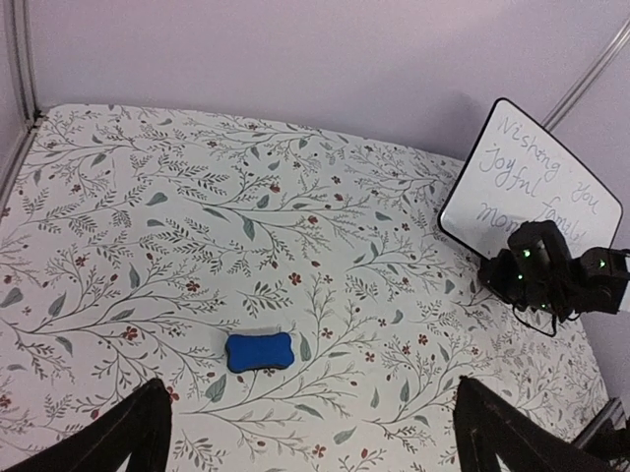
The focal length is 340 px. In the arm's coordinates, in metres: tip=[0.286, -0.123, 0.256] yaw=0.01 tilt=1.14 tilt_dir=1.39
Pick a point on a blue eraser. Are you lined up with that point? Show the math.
Blue eraser: pixel (250, 353)
Going straight down, the gripper lands at: (217, 431)
Error right in the picture ~ 0.025 m
Error up in the picture ~ 0.084 m
Picture right, in the arm's axes = (cos(yaw), sin(yaw)) = (cos(0.01), sin(0.01)) = (1.000, 0.010)
Picture up, in the arm's axes = (-sin(yaw), cos(yaw)) = (-0.010, 1.000)
Move = error right * picture right + error up * picture up = 0.025 * (1.000, 0.010) + 0.084 * (-0.010, 1.000) = (0.024, 0.084) m
Target = tip + move = (0.286, -0.123) + (0.024, 0.084) = (0.310, -0.039) m
Length of the move = sqrt(0.024**2 + 0.084**2) = 0.087 m
Lined up (within 0.02 m)? 0.087 >= 0.02, so no
